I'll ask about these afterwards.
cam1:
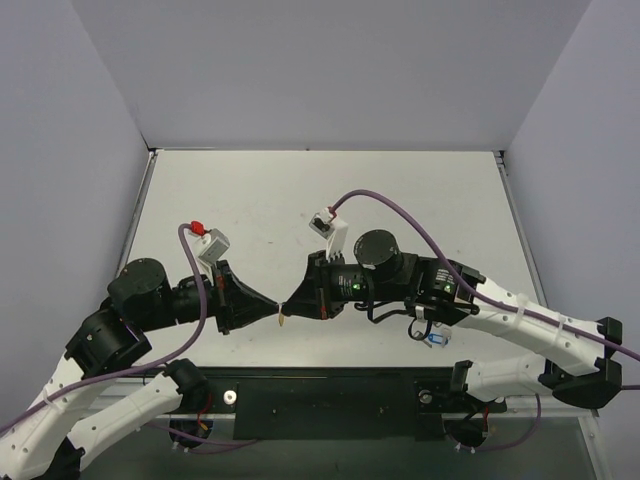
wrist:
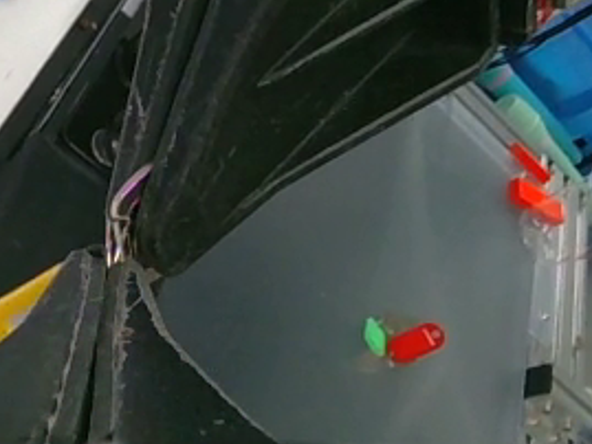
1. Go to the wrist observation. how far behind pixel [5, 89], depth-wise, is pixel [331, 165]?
Pixel [331, 165] is more remote from the camera than pixel [5, 89] by 22.5 centimeters.
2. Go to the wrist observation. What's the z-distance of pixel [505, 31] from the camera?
In camera coordinates, pixel [505, 31] has a depth of 17.5 centimeters.
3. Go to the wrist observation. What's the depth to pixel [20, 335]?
The camera sees pixel [20, 335] at a depth of 10.1 centimeters.
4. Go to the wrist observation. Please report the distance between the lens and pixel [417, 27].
Relative to the camera, pixel [417, 27] sits at a depth of 17.3 centimeters.
